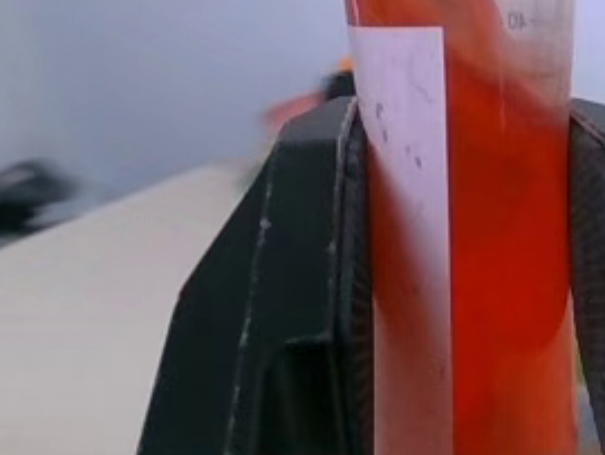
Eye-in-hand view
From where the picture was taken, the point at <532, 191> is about 8.6 cm away.
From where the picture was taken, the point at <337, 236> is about 7.1 cm away.
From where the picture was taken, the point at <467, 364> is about 9.2 cm away.
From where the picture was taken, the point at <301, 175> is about 8.0 cm away.
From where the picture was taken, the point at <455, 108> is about 8.1 cm away.
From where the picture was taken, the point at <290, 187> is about 7.9 cm away.
